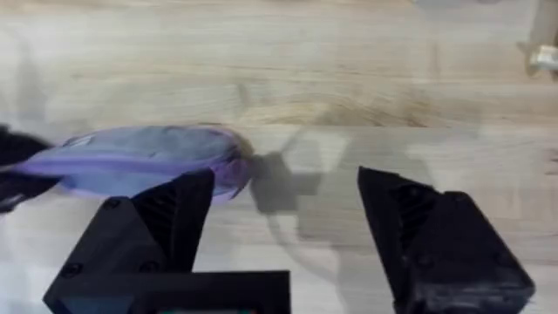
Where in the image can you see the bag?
(139, 161)

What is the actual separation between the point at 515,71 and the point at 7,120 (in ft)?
1.930

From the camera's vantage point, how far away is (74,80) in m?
0.387

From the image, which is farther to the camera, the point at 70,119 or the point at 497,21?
the point at 70,119

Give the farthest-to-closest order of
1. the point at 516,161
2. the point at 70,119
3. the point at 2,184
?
the point at 70,119 > the point at 516,161 > the point at 2,184

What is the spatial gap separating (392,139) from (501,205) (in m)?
0.128

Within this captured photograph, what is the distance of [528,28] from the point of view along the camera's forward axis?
324 millimetres

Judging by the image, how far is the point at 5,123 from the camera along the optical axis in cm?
39.8

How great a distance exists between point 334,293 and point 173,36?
34.3 cm

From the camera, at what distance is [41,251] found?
0.391m

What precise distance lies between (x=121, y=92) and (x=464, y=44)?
1.265ft

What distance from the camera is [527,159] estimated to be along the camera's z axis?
1.064ft

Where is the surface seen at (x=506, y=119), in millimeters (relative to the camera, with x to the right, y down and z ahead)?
(230, -34, 327)

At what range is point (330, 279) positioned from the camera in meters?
0.349

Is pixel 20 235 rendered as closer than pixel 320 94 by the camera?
No

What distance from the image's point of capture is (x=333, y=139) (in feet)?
1.144

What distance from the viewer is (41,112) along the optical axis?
0.392 m

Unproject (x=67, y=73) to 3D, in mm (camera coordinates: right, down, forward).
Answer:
(-262, -96, 388)
